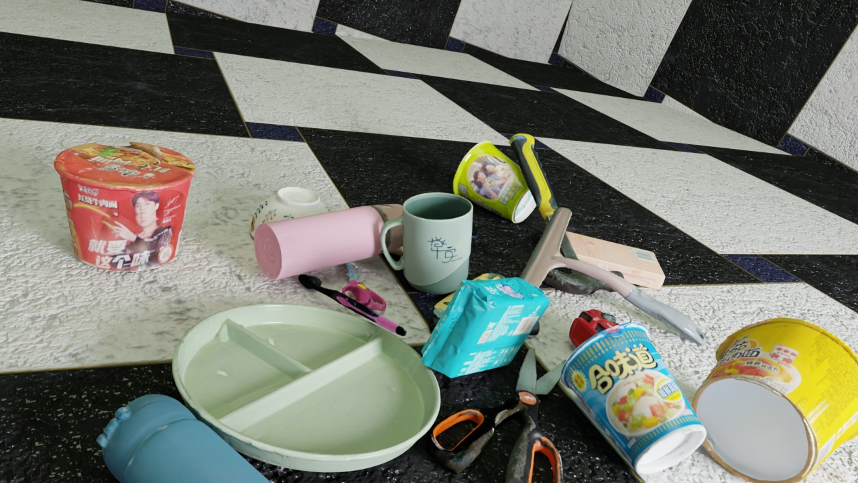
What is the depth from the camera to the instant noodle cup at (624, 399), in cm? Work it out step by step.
Edge pixels: (592, 336), (674, 465)
True size across the view ~ 14.2 cm
Apparent size = sqrt((674 - 592)**2 + (465 - 336)**2) = 153 px
Focal length ~ 620 px
Depth = focal length * true size / apparent size = 620 * 14.2 / 153 = 57.5 cm
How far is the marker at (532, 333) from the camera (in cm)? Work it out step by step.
Edge pixels: (431, 323), (540, 327)
True size across the view ~ 12.4 cm
Apparent size = sqrt((540 - 431)**2 + (327 - 323)**2) = 109 px
Depth = focal length * true size / apparent size = 620 * 12.4 / 109 = 70.5 cm
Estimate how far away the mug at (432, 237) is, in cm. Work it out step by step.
Edge pixels: (427, 192), (427, 293)
True size across the view ~ 12.3 cm
Apparent size = 293 - 192 = 101 px
Depth = focal length * true size / apparent size = 620 * 12.3 / 101 = 75.5 cm
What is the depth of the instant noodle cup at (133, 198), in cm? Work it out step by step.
Edge pixels: (54, 166), (195, 166)
True size across the view ~ 15.6 cm
Apparent size = 195 - 54 = 141 px
Depth = focal length * true size / apparent size = 620 * 15.6 / 141 = 68.6 cm
